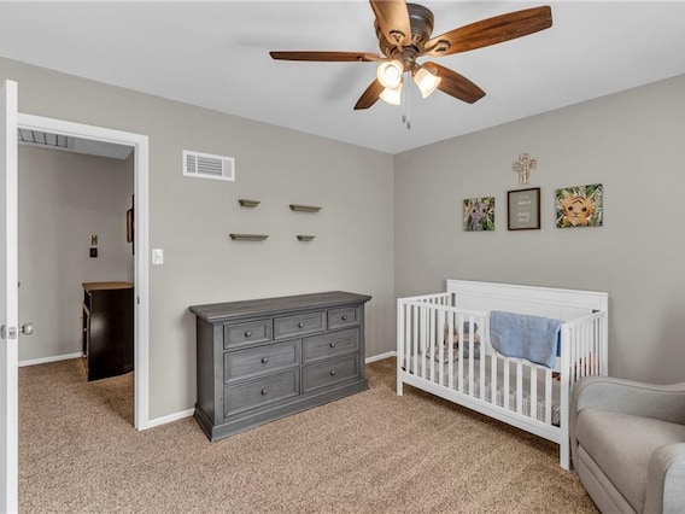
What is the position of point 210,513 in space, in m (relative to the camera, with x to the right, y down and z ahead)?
(-0.63, 1.24, 1.75)

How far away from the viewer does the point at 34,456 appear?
225 cm

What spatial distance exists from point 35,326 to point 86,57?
336 centimetres

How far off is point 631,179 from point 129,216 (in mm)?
4909

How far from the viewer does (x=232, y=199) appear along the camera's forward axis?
3002mm

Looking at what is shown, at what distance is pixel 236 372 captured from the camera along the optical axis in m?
2.56

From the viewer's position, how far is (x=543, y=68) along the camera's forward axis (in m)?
2.15

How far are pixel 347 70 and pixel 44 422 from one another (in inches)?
129

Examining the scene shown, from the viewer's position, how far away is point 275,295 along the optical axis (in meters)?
3.28

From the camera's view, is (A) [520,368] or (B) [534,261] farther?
(B) [534,261]

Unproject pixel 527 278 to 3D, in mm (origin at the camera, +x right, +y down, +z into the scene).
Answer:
(1580, 179, 2977)

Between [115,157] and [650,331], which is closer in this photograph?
[650,331]

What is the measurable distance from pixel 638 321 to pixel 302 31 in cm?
279

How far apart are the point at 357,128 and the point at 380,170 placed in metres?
0.85

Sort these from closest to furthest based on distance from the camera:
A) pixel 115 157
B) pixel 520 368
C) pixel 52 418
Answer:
pixel 520 368
pixel 52 418
pixel 115 157

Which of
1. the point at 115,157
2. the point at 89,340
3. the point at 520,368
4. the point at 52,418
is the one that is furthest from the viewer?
the point at 115,157

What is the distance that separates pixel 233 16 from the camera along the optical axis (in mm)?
1748

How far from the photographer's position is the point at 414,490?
1.87 meters

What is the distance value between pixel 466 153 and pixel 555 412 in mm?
2335

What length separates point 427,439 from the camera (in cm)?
236

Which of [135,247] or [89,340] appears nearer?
[135,247]

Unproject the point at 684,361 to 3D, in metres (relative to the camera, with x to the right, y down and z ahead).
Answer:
(2.16, 0.66, 2.17)

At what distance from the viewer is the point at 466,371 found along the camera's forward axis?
2.70m
